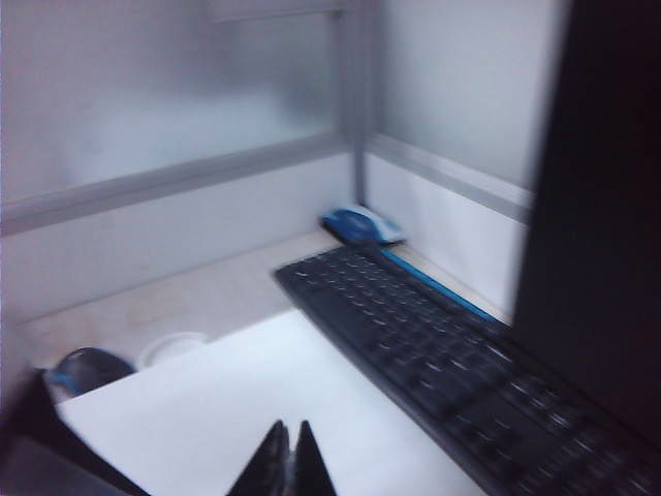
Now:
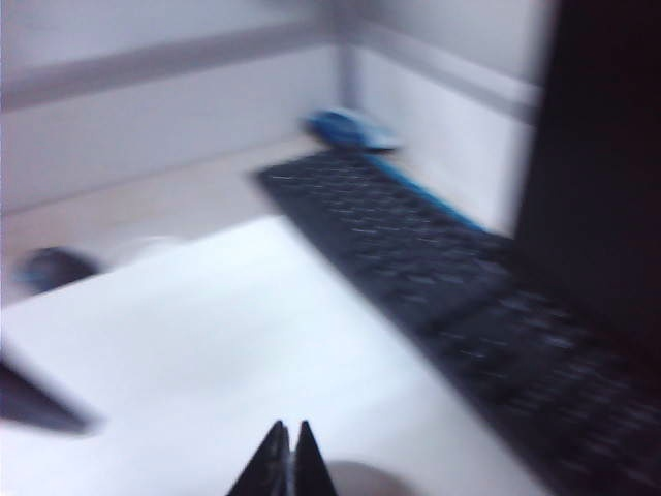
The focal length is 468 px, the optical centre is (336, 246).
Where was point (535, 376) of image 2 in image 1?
[542, 456]
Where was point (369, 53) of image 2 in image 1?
[379, 159]
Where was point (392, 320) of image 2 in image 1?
[408, 407]
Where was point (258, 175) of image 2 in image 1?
[278, 272]
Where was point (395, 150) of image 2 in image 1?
[405, 242]
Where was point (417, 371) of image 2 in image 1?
[434, 455]
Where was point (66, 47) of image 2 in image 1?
[114, 169]
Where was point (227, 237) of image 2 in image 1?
[253, 331]
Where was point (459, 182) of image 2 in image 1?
[463, 272]
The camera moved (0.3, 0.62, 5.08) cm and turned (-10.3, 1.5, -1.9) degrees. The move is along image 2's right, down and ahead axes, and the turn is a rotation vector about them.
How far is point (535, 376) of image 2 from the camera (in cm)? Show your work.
In image 1: (542, 456)
Lens distortion: small
With the camera's turn undone = (542, 456) rotated by (10.3, -1.5, 1.9) degrees = (510, 366)
Parallax in x = 510 - 535 = -25 px
Pixels from centre = 510 - 336 = 174 px
Depth = (focal length * move right - pixels from centre * move ahead) / parallax = (468 * 0.3 - 174 * 5.08) / (-25) = (140.4 - 883.92) / (-25) = -743.52 / (-25) = 29.7 cm
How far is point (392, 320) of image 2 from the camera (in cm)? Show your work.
In image 1: (408, 407)
Lens distortion: small
With the camera's turn undone = (408, 407) rotated by (10.3, -1.5, 1.9) degrees = (389, 319)
Parallax in x = 389 - 392 = -3 px, too small to triangulate
Estimated depth ≈ 35.7 cm
